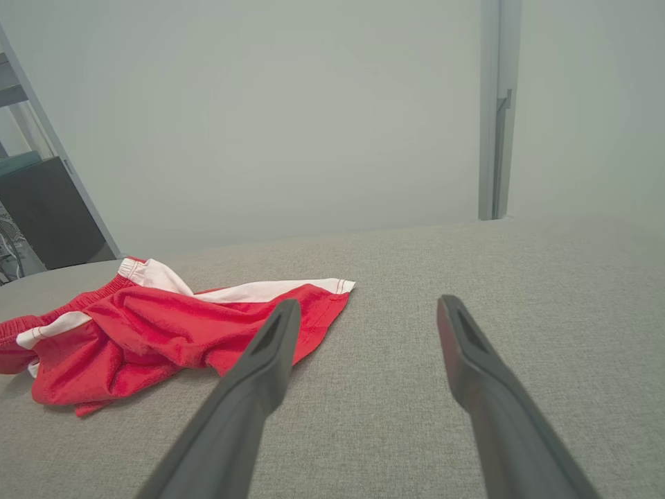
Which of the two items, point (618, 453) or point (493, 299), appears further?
point (493, 299)

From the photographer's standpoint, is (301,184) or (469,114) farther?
(301,184)

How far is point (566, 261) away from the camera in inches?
13.70

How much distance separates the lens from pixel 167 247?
38.01 inches

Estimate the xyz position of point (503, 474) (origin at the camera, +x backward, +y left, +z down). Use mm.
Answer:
(-56, -31, 41)

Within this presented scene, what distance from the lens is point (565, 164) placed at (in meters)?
0.699

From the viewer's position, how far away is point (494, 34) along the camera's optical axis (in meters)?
0.624

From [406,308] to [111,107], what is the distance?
833mm

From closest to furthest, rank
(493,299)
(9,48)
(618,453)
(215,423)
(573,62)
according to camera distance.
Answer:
1. (215,423)
2. (618,453)
3. (493,299)
4. (573,62)
5. (9,48)

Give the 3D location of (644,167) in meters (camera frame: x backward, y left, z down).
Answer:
(-0.670, -0.665, -0.179)

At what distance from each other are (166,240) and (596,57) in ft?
3.465

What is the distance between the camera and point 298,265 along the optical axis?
1.442ft

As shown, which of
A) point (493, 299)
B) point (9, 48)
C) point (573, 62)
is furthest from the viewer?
point (9, 48)

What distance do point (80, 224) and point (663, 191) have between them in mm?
2247

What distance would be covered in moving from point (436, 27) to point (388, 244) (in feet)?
1.482

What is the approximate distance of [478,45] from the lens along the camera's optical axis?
2.088 feet

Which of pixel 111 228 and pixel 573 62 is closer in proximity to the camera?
pixel 573 62

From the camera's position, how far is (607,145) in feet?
2.189

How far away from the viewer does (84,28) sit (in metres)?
0.744

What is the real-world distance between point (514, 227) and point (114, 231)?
0.989 m

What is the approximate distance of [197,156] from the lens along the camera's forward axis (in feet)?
2.736

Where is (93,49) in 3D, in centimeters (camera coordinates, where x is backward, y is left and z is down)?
(-76.1, 49.3, -41.2)

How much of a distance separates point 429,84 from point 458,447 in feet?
2.195
